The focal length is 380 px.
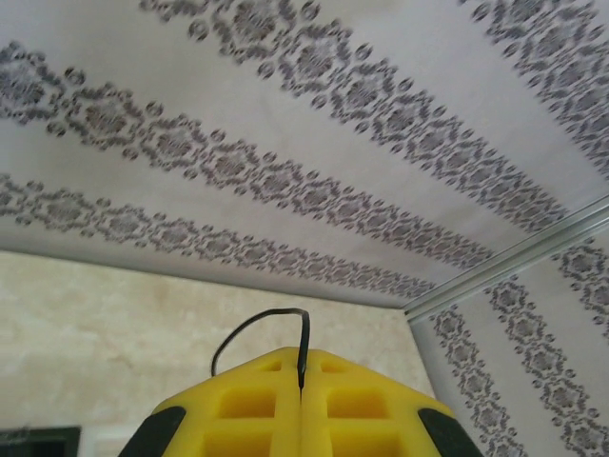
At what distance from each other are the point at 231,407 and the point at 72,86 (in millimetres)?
294

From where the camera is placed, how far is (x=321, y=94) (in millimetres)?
333

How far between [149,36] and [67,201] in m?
0.20

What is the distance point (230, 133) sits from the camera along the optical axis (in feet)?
1.14

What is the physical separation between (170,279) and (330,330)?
28.9cm

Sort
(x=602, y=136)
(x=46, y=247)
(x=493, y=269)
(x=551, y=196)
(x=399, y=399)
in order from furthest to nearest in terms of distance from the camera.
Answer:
1. (x=493, y=269)
2. (x=551, y=196)
3. (x=602, y=136)
4. (x=46, y=247)
5. (x=399, y=399)

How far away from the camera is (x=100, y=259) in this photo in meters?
0.46

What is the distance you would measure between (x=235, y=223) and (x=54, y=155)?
0.661 ft

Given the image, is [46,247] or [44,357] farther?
[46,247]

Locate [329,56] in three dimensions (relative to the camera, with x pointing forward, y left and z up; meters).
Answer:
(0.304, -0.026, 0.143)

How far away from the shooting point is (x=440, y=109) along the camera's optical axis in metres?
0.38

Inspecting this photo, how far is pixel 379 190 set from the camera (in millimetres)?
470

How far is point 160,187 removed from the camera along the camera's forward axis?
15.13 inches

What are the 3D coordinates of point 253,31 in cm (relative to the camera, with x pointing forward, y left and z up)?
(27.4, 3.3, 14.7)

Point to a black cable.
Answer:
(304,335)

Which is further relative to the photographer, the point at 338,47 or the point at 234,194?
the point at 234,194

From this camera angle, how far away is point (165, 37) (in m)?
0.26

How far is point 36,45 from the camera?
0.820 ft
